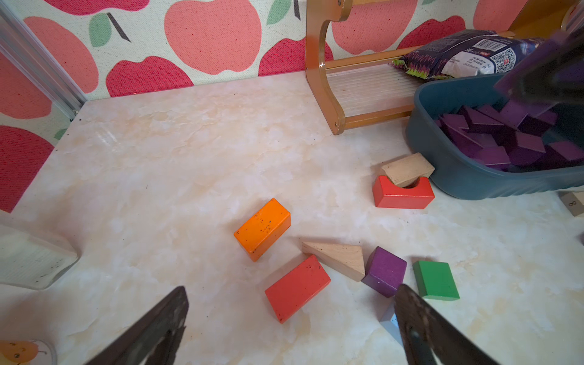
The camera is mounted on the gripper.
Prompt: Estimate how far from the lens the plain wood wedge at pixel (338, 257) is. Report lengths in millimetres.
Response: approx. 199 millimetres

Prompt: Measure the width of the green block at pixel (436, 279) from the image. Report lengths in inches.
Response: approx. 1.3 inches

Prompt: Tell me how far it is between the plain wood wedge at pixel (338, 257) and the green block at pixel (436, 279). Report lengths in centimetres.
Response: approx. 9.5 centimetres

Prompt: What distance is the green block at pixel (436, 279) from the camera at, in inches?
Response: approx. 7.7 inches

